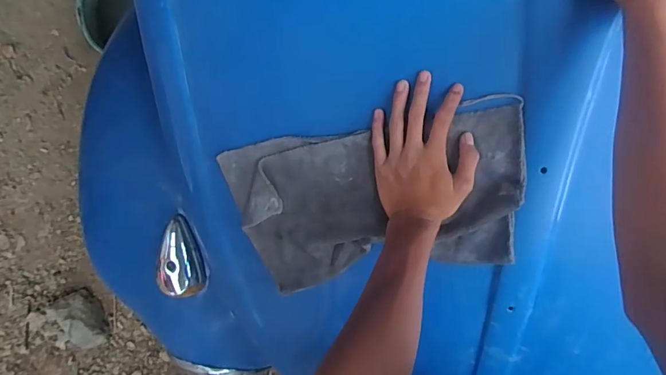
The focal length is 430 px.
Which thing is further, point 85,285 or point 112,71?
point 85,285

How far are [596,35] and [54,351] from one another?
1.843 meters

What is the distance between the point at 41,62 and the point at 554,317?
1.638 m

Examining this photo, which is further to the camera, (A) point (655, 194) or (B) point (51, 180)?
(B) point (51, 180)

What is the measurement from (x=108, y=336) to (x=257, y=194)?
1.286 m

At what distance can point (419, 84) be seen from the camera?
0.472 meters

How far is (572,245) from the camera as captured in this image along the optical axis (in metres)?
0.508

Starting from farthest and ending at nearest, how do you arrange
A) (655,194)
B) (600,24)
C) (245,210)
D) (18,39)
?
(18,39) → (245,210) → (600,24) → (655,194)

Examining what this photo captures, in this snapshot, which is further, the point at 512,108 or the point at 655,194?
the point at 512,108

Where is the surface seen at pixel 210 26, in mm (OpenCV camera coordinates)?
(-153, -200, 540)

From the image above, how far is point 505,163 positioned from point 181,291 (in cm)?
54.4

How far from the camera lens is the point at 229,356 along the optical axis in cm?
89.6

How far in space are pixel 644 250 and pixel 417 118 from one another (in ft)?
0.778

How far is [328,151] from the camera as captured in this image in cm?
52.4

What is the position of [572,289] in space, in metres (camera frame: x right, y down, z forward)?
(0.291, 0.124, 0.528)

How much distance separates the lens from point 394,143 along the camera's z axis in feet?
1.583

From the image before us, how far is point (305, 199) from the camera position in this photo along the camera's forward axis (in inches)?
21.59

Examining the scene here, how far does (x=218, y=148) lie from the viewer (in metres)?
0.584

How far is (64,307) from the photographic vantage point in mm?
1478

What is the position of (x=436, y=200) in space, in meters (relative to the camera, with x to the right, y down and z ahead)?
(0.112, 0.014, 0.473)

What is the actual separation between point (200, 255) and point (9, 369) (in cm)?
137.8

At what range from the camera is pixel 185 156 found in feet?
1.949

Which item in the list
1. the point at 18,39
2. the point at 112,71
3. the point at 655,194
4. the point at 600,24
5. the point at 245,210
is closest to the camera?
the point at 655,194
